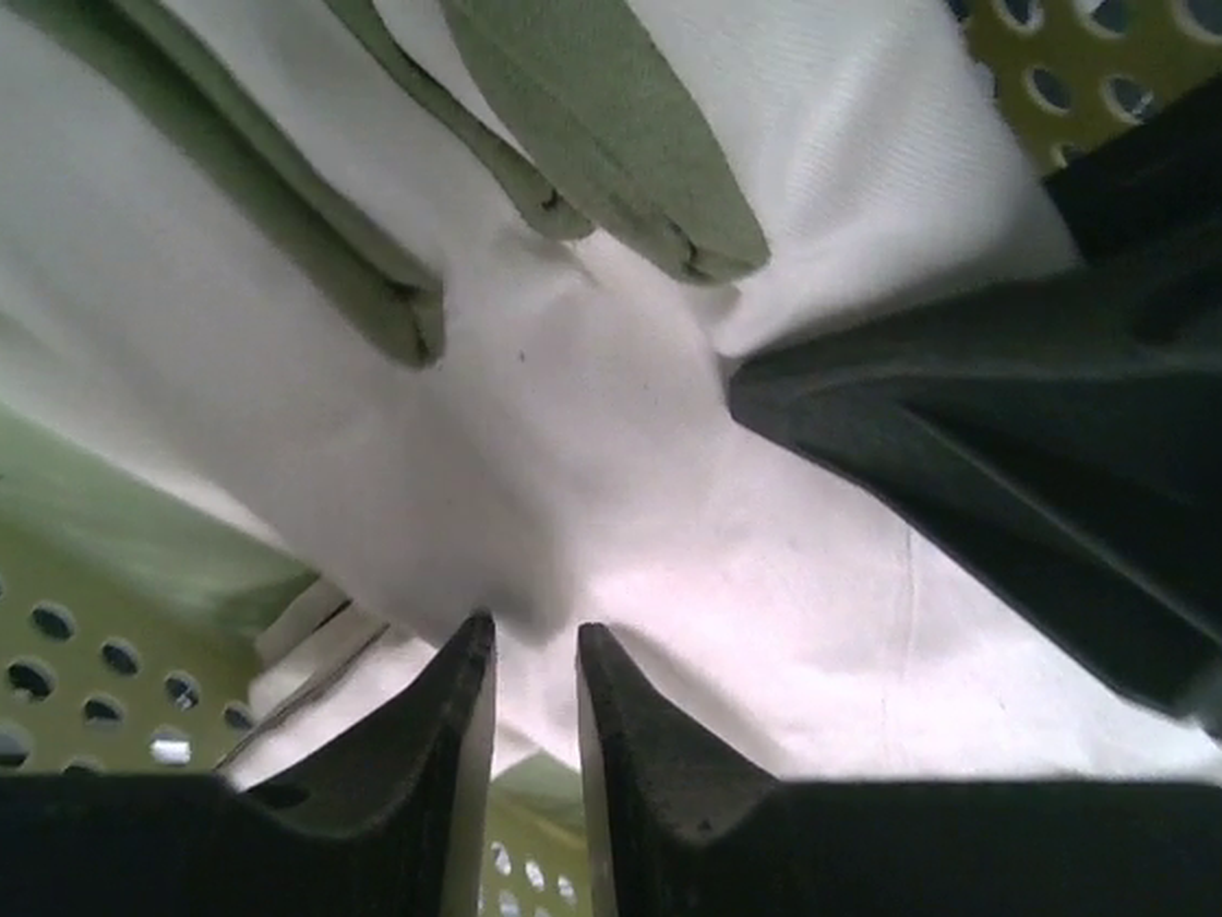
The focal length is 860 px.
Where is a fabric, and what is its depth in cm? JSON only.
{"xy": [572, 75], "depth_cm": 9.2}
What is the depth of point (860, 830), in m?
0.03
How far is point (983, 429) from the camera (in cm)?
11.1
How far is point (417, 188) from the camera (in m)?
0.11
